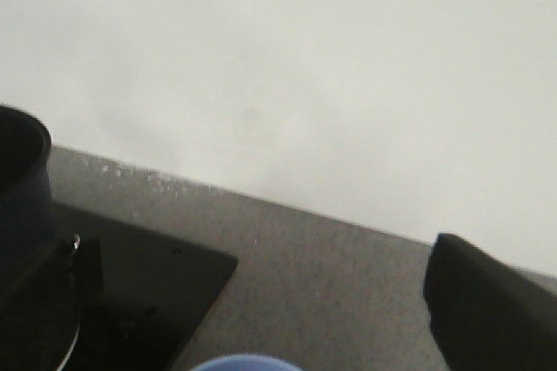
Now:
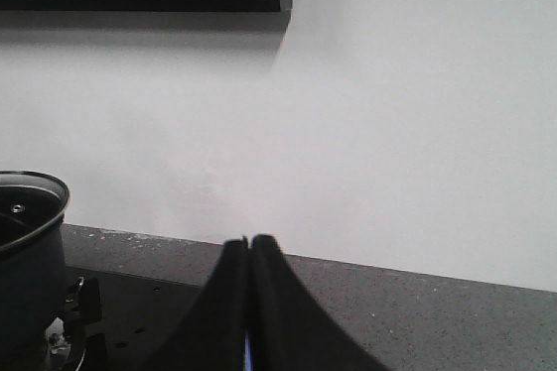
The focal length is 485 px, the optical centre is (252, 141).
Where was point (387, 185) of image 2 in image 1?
[499, 147]
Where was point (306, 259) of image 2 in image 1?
[368, 228]
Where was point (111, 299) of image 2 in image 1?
[120, 257]
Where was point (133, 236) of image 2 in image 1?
[154, 175]
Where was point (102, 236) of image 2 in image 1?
[118, 172]
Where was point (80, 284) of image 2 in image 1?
[76, 245]
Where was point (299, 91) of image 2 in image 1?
[392, 5]
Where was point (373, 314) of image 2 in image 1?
hidden
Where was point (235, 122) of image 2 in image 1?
[295, 43]
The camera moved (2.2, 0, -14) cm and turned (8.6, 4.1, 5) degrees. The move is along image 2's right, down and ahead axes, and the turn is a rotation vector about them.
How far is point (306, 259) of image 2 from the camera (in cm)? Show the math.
Same point in image 1: (368, 228)
Lens distortion: small
Without the rotation = (368, 228) rotated by (-8.6, -4.1, -5) degrees = (346, 294)
Disparity in x = 346 - 306 = 40 px
Pixels from centre = 346 - 252 = 94 px
Depth = (focal length · move right - pixels from centre · move ahead) / disparity = (485 · 2.2 - 94 · (-14)) / 40 = (1067 - (-1316)) / 40 = 2383 / 40 = 59.6 cm
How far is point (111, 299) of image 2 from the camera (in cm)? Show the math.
Same point in image 1: (120, 257)
Lens distortion: small
Without the rotation = (120, 257) rotated by (-8.6, -4.1, -5) degrees = (89, 355)
Disparity in y = 355 - 299 = 56 px
Pixels from centre = 355 - 141 = 214 px
Depth = (focal length · move down - pixels from centre · move ahead) / disparity = (485 · 0 - 214 · (-14)) / 56 = (0 - (-2996)) / 56 = 2996 / 56 = 53.5 cm
